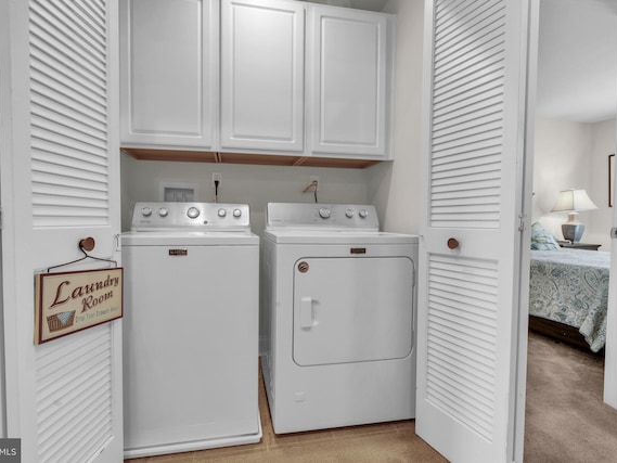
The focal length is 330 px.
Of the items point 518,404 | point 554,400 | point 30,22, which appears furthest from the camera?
point 554,400

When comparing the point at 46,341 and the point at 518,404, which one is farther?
the point at 518,404

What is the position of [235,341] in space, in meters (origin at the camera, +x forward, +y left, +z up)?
(1.48, 0.33, -0.49)

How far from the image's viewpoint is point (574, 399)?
1.98 m

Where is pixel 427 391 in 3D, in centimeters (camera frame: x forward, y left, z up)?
(156, -55, -74)

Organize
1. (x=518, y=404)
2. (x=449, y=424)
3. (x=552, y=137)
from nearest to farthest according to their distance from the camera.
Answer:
(x=518, y=404), (x=449, y=424), (x=552, y=137)

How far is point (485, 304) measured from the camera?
1275mm

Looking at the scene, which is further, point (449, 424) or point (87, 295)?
point (449, 424)

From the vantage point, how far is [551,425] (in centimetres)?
172

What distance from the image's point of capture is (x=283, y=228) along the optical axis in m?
2.03

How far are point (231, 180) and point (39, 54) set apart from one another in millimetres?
1424

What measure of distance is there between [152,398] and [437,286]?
4.39ft

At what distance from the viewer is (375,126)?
2.09 meters

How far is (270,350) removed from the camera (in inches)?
68.7

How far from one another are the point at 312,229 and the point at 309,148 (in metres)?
0.49

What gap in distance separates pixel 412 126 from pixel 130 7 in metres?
1.65

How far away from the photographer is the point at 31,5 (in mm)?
843

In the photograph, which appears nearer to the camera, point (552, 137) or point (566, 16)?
point (566, 16)

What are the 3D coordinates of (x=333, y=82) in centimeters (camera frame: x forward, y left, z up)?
(201, -14, 89)

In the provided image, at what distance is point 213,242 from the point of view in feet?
4.71

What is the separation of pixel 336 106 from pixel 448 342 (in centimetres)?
142

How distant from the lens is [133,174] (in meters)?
2.13

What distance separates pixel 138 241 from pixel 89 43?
725 millimetres
